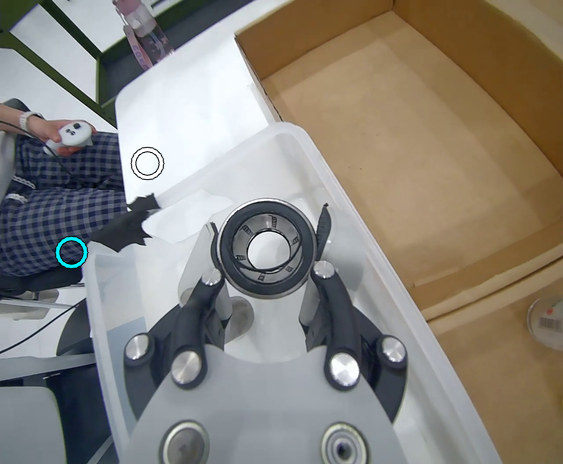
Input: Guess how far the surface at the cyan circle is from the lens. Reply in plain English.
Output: That's 44.8 cm.
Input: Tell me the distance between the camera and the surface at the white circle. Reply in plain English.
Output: 30.8 cm or so.
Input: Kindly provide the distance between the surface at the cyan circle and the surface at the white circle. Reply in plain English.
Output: approx 34.1 cm
